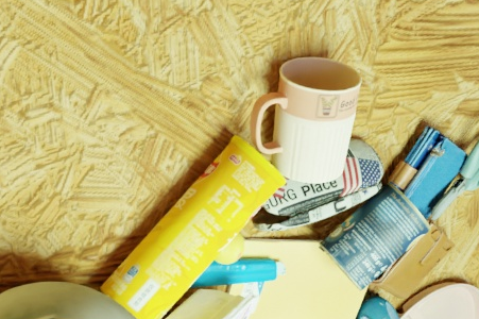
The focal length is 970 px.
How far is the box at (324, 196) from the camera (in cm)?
107.9
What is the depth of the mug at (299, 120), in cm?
99.8
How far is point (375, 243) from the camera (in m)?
1.09
